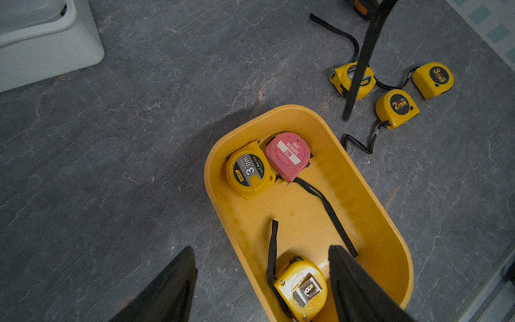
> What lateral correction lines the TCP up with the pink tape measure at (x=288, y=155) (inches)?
right: 1.6 inches
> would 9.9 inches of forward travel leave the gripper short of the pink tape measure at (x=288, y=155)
nope
